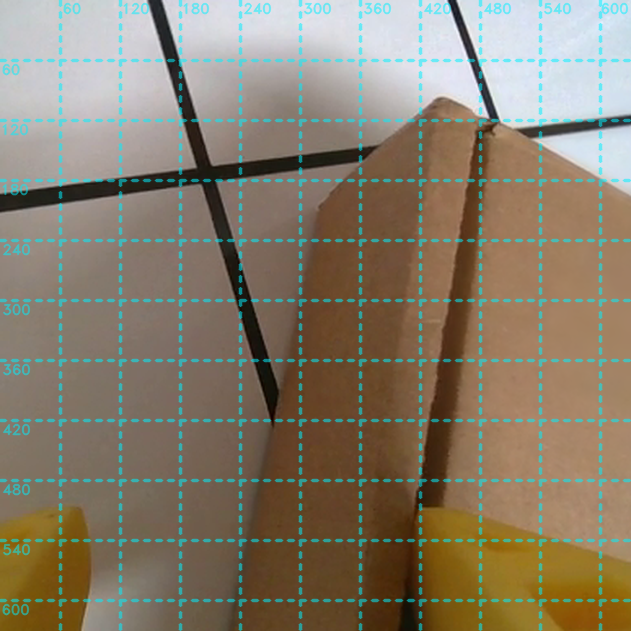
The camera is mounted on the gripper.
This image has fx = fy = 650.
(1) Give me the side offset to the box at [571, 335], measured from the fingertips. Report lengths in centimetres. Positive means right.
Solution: +5.7
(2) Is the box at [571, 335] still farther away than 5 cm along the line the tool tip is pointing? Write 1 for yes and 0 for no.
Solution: 0
